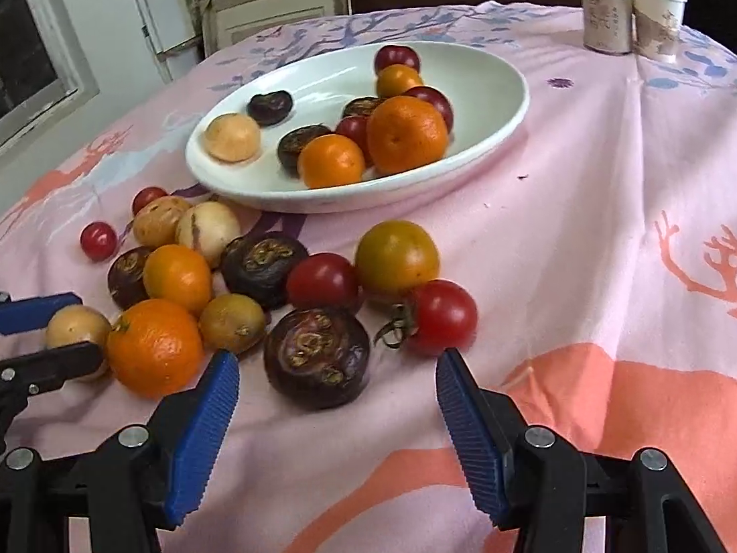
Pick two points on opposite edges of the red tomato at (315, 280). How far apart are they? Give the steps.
True size ~ 3.0 cm
Edge pixels: (287, 280), (358, 281)
Size in pixels = sqrt((358 - 287)**2 + (281 - 280)**2) = 71 px
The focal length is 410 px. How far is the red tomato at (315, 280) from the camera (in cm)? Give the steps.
Distance = focal length * true size / size in pixels = 410 * 3.0 / 71 = 17.3 cm
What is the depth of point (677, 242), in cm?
15.9
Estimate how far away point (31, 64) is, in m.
1.05
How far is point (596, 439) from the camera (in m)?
0.11
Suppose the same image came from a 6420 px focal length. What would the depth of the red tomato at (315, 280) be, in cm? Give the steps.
Distance = focal length * true size / size in pixels = 6420 * 3.0 / 71 = 271.3 cm
